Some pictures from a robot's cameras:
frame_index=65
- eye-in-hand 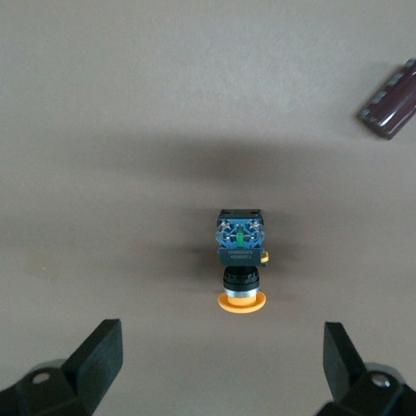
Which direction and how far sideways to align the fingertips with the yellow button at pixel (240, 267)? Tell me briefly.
About 5 mm to the right, I think.
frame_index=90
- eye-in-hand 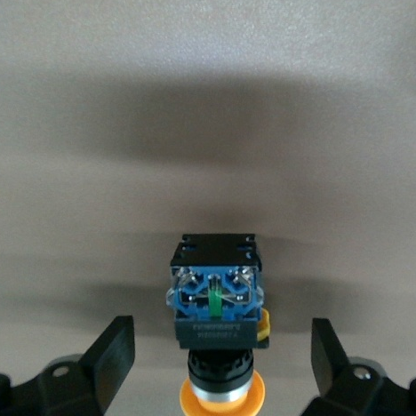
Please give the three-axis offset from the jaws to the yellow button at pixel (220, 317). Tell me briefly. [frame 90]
Shift 0 mm to the left, 19 mm up and 29 mm back.
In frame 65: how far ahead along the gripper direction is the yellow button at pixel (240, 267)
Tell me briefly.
The yellow button at pixel (240, 267) is 110 mm ahead.
